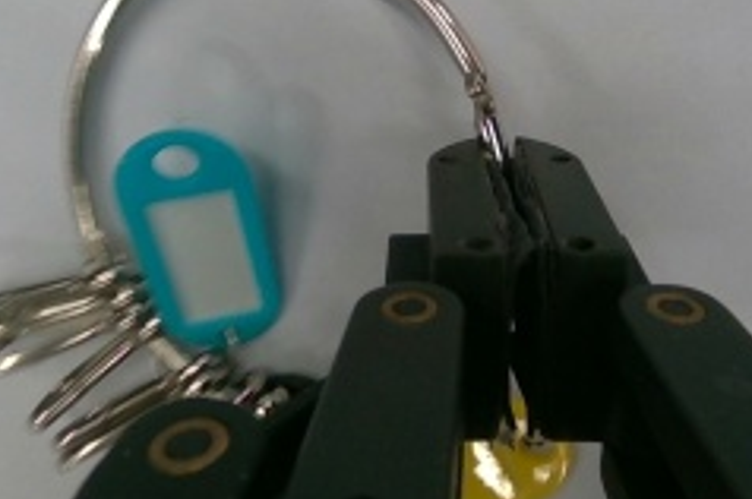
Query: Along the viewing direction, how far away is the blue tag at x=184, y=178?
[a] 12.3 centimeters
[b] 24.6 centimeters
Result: a
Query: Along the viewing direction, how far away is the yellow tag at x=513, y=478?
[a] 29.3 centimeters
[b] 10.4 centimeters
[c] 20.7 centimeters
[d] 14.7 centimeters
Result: b
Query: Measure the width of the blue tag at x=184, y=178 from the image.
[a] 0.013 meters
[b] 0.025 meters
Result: b
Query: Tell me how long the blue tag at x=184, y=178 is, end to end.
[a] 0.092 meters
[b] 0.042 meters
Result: b
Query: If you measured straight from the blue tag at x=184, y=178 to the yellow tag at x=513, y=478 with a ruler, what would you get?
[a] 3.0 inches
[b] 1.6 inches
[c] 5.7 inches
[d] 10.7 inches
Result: a
